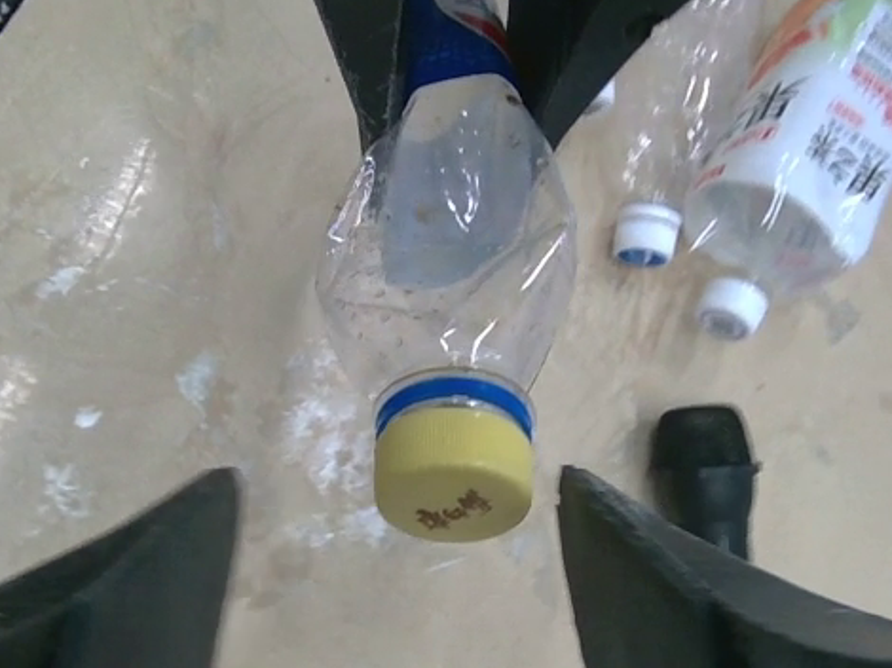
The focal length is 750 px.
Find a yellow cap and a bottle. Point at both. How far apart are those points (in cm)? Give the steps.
Yellow cap: pixel (452, 465), depth ≈ 12.7 cm
Bottle: pixel (445, 285), depth ≈ 14.6 cm
Difference in the image plane ≈ 3.3 cm
Depth difference = 14.6 − 12.7 = 1.9 cm
Distance = √(difference in the image plane² + depth difference²) = √(3.3² + 1.9²) = 3.8 cm
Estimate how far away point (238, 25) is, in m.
0.352
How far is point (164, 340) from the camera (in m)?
0.323
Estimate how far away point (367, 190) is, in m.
0.164
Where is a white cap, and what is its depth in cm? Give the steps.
Location: (735, 304)
Opposite edges: (703, 294), (759, 322)
Size in the image = √((759 − 703)² + (322 − 294)²) = 63 px
True size ≈ 2.9 cm
Distance from the camera = focal length × true size ÷ size in the image = 750 × 2.9 ÷ 63 = 34.5 cm
